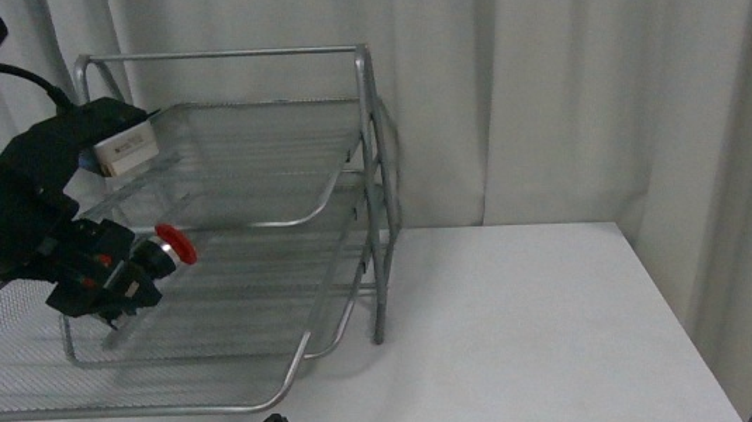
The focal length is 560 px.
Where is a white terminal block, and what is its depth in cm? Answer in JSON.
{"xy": [132, 146], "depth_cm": 34.1}
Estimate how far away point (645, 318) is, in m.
0.611
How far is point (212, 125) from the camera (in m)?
0.673
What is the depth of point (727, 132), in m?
0.659
